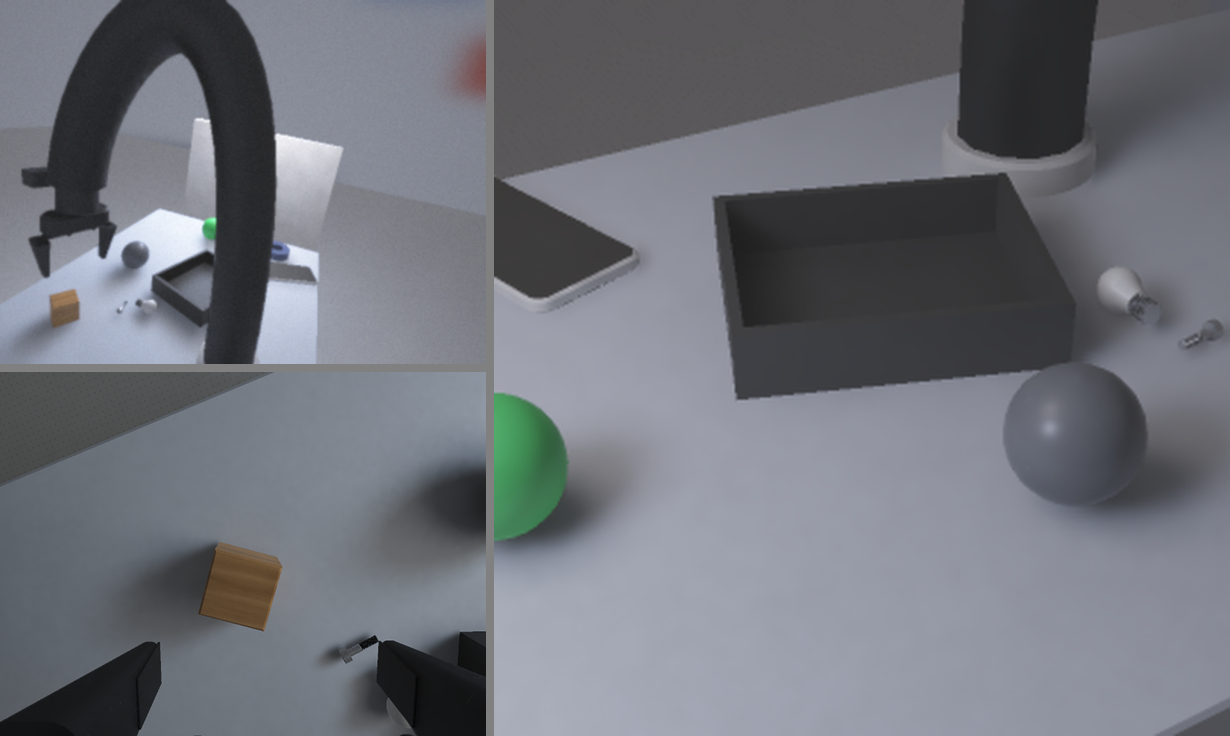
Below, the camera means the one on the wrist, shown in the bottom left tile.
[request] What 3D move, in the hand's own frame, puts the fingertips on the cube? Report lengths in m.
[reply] 0.010 metres to the left, 0.013 metres up and 0.058 metres forward, gripper frame.
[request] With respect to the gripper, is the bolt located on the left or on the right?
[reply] Should be right.
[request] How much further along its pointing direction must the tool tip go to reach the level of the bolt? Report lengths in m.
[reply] The bolt is 0.086 metres ahead.
